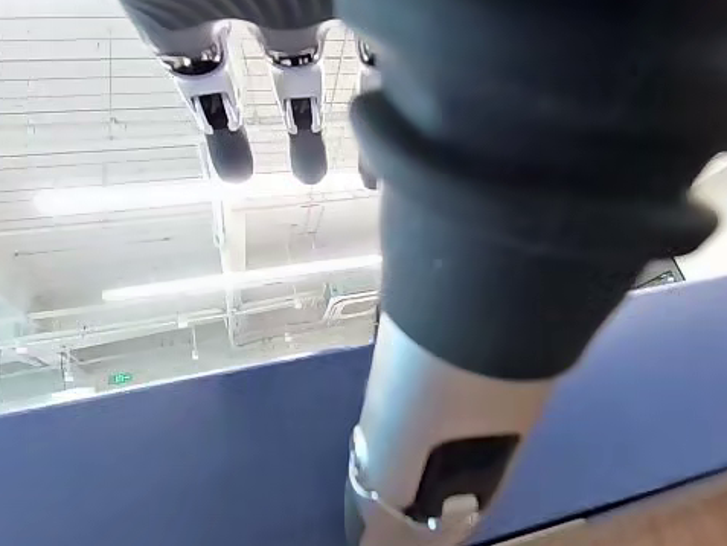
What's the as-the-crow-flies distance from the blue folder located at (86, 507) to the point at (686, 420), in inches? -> 5.2 in
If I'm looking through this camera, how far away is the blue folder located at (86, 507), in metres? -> 0.104 m
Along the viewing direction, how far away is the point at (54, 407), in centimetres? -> 11.6 cm
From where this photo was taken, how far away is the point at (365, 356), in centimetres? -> 12.3 cm
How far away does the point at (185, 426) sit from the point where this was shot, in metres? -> 0.114 m
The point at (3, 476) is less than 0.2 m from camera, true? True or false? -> true
